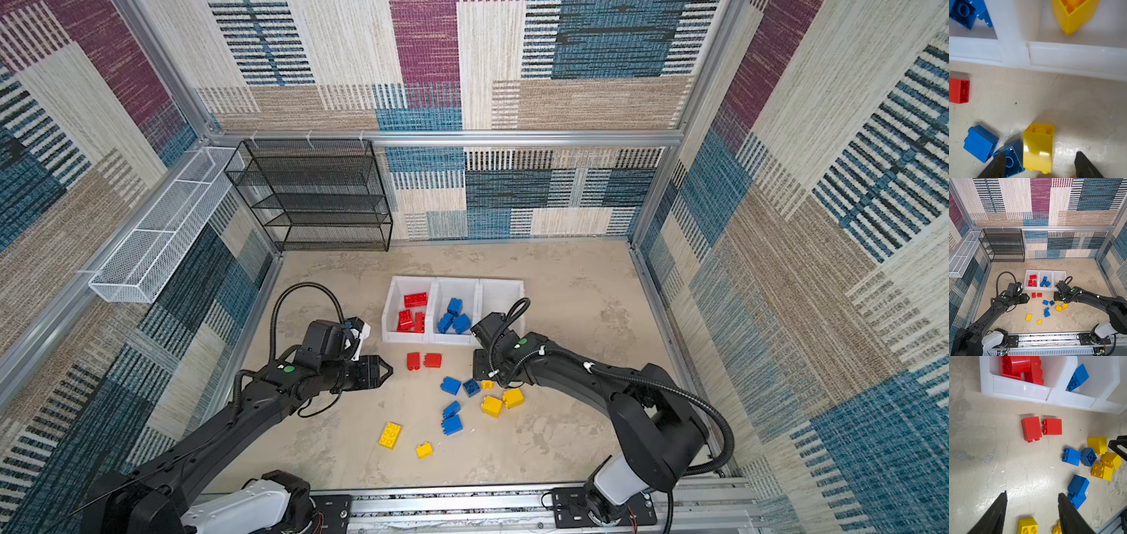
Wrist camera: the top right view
* **the yellow lego at pixel (1038, 145) forward offset from the jaw tips along the gripper's pointing direction:** 0.021 m.
* **the hollow-side-up blue lego at pixel (1011, 157) lateral side vs the fingertips:** Left.
* **the hollow-side-up blue lego at pixel (1011, 157) distance along gripper axis:** 0.028 m.
